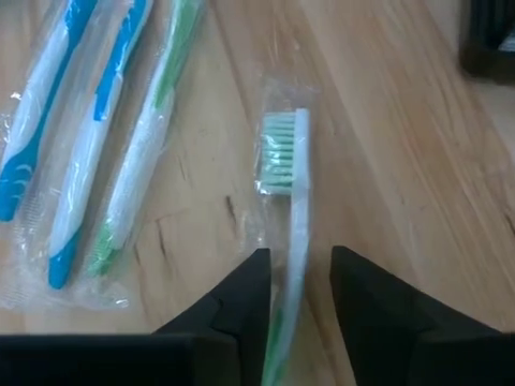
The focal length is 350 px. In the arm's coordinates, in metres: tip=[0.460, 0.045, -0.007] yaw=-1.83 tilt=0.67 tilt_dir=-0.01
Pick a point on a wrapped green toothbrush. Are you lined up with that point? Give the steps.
Wrapped green toothbrush: at (287, 188)
Where the gripper would land if lowered straight down: (305, 257)
Gap right in the image ≈ -0.005 m
Gap up in the image ≈ 0.022 m
Image right, in the arm's axes = (cos(yaw), sin(yaw)) = (cos(-1.83), sin(-1.83)) = (-0.256, -0.967)
Image up, in the arm's axes = (-sin(yaw), cos(yaw)) = (0.967, -0.256)
Move = gap right * image right + gap up * image up = -0.005 * (-0.256, -0.967) + 0.022 * (0.967, -0.256) = (0.023, -0.001) m
Goal = tip + move = (0.460, 0.045) + (0.023, -0.001) = (0.483, 0.044) m
Distance to move = sqrt(0.023^2 + (-0.001)^2) = 0.023 m
Lined up (within 0.02 m)? 0.023 >= 0.02, so no
